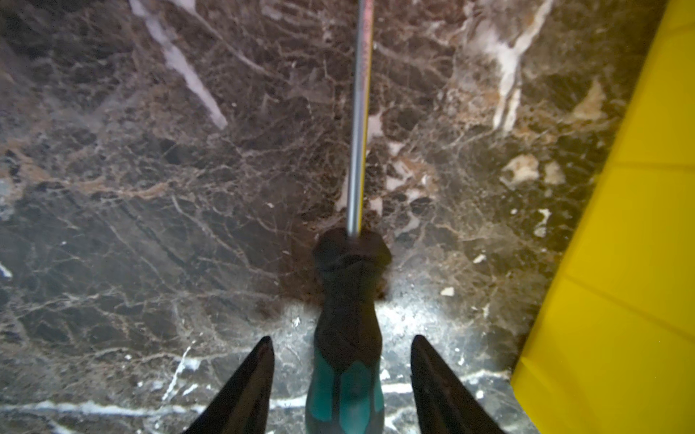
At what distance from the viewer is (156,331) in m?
0.11

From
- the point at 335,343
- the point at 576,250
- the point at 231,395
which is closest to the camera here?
the point at 231,395

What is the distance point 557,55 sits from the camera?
0.10 meters

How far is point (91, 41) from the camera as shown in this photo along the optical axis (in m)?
0.09

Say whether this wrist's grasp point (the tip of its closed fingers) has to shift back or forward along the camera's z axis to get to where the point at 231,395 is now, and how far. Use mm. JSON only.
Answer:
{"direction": "back", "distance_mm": 28}

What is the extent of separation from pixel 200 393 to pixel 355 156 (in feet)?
0.42

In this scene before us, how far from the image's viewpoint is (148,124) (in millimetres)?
92

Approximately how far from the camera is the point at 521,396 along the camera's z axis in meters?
0.12

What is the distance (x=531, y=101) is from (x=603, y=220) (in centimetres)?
5.4

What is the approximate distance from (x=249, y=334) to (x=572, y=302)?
14.2 centimetres

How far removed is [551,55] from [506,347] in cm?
12.4

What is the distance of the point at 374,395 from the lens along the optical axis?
0.09m

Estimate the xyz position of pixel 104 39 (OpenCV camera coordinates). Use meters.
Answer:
(-0.084, -0.057, 0.085)

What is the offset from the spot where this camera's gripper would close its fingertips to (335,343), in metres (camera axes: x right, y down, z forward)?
(-0.002, -0.007, -0.008)

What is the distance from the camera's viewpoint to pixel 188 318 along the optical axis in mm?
108

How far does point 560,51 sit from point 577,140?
0.03m

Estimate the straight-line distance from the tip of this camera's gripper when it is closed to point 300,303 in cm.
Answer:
2.7

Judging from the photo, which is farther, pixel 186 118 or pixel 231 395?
pixel 186 118

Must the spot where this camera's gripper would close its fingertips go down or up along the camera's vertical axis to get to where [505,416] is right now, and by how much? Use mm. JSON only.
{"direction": "down", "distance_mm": 52}

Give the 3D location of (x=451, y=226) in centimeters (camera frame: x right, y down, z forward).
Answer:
(4.8, 0.6, 10.7)

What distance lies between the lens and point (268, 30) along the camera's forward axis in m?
0.09

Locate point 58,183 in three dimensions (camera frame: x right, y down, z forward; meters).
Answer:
(-0.110, -0.010, 0.094)

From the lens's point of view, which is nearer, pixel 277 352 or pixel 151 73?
pixel 151 73

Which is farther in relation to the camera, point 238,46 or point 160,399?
point 160,399

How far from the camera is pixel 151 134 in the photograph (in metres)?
0.09

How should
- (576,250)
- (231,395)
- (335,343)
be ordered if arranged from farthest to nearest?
(576,250) > (335,343) > (231,395)

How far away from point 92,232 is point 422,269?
0.14 meters
